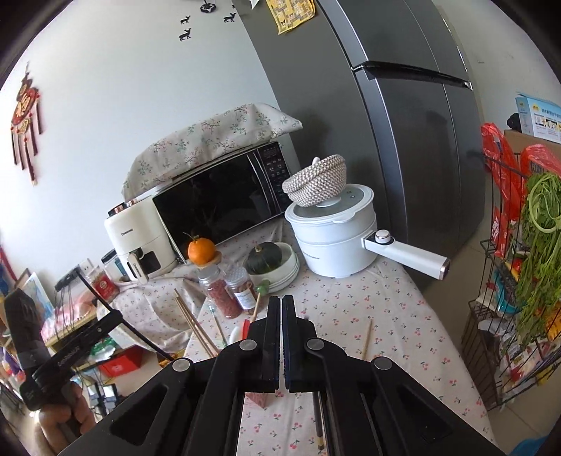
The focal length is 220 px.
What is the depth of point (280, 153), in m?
0.663
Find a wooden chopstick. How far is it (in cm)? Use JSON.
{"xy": [180, 300], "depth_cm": 32.2}
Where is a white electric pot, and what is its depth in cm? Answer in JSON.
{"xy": [339, 241], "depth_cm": 47.4}
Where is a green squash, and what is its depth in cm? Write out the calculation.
Location: (265, 257)
Edge pixels: (256, 245), (268, 271)
Span in the image = sqrt((268 - 256)^2 + (271 - 245)^2) = 29 px
True span: about 8.0 cm
Depth = focal length * true span / span in the image = 220 * 8.0 / 29 = 60.7 cm
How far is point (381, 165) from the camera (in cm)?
53.3
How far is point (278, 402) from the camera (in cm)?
31.2
